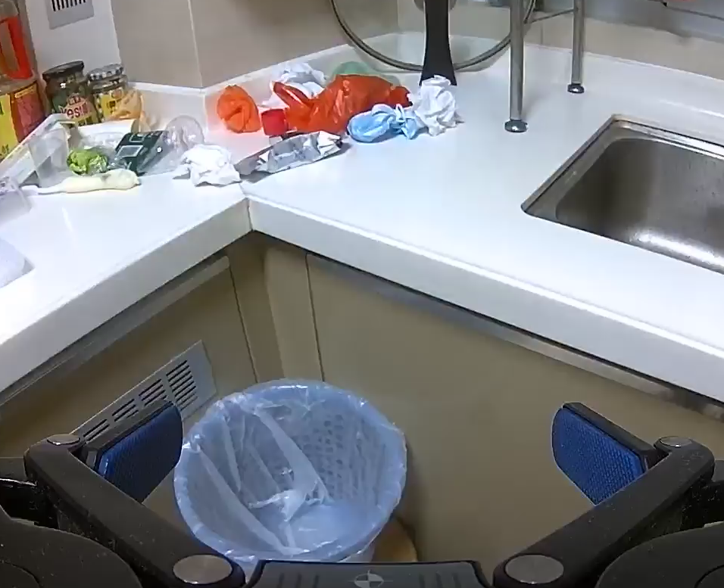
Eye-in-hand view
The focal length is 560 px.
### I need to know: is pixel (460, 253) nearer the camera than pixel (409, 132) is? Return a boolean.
True

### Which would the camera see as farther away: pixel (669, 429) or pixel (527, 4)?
pixel (527, 4)

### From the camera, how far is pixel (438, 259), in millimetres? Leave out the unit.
437

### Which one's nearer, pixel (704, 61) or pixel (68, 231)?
pixel (68, 231)

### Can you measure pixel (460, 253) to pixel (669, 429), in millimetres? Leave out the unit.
218

